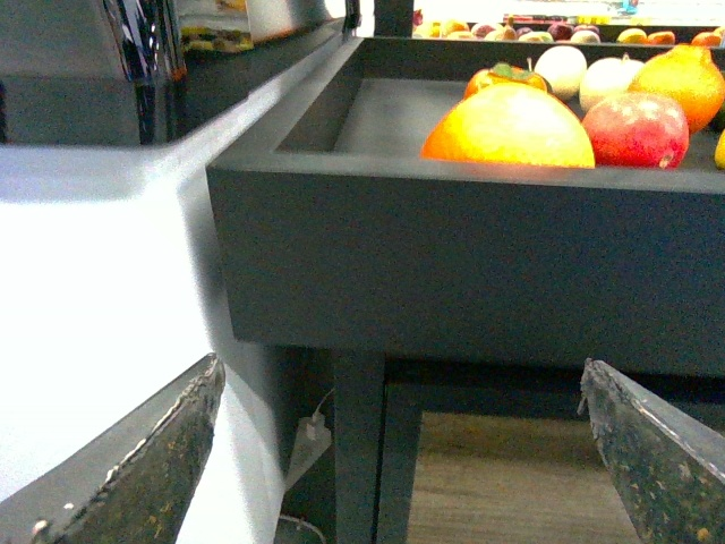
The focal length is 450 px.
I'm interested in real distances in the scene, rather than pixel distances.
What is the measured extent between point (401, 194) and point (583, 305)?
10.0 centimetres

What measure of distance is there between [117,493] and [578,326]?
0.202m

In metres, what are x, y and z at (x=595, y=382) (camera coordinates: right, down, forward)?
(0.049, 0.022, 0.094)

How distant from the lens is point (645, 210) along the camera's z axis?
18.3 centimetres

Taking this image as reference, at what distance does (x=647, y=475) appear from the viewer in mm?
79

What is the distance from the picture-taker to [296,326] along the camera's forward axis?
0.729 feet

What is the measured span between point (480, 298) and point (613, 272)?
58 millimetres

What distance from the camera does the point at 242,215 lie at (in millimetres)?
194

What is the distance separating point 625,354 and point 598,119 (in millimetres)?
161

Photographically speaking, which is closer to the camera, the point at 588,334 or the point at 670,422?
the point at 670,422

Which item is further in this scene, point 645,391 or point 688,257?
point 688,257

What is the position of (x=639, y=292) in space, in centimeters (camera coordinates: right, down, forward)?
(12.5, 0.7, 20.2)

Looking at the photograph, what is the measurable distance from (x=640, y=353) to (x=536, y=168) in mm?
106

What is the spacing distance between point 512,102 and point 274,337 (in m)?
0.170

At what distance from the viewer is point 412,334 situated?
0.220 m

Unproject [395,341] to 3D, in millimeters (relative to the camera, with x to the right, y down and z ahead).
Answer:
(17, 32, 222)

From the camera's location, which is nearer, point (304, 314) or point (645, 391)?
point (645, 391)

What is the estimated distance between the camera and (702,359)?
0.709ft

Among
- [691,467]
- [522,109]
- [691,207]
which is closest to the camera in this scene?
[691,467]

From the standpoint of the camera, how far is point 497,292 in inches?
8.11

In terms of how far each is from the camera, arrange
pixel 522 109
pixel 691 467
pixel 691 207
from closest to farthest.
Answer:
pixel 691 467 → pixel 691 207 → pixel 522 109

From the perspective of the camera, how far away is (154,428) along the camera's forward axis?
74 millimetres

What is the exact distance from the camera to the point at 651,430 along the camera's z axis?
7.8 centimetres
